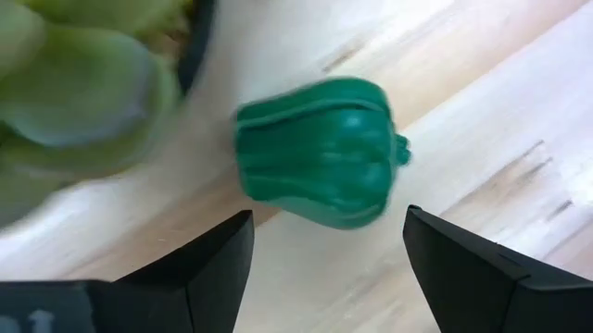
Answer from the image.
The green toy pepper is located 35 mm from the end effector's fingertips.
